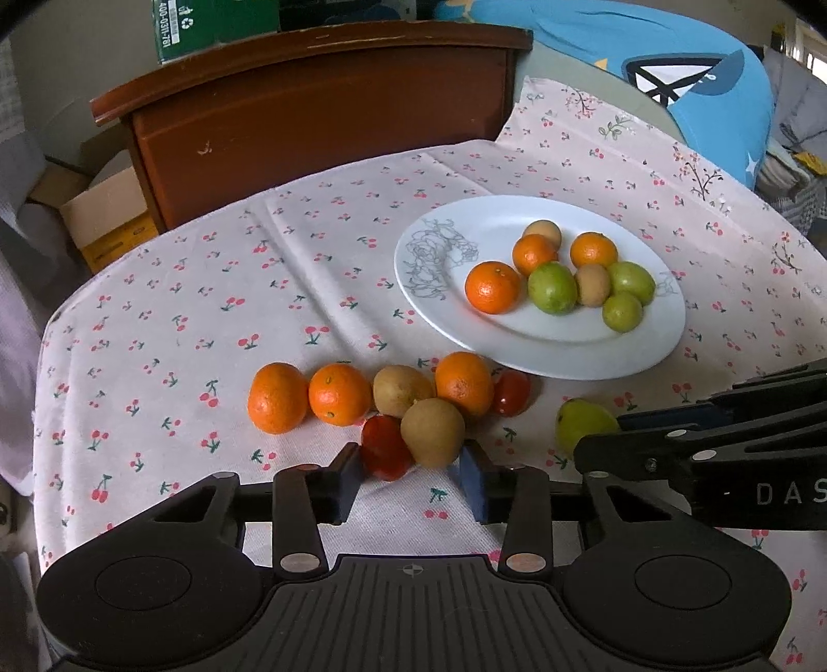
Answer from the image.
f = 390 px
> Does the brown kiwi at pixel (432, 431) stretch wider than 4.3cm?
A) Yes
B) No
B
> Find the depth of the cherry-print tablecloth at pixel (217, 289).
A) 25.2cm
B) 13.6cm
A
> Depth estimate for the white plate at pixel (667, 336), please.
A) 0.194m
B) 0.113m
A
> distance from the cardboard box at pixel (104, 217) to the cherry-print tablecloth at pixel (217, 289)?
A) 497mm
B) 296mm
B
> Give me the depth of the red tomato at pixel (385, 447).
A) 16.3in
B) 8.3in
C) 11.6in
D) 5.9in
D
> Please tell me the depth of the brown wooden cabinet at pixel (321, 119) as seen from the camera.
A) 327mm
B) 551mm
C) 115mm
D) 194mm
A
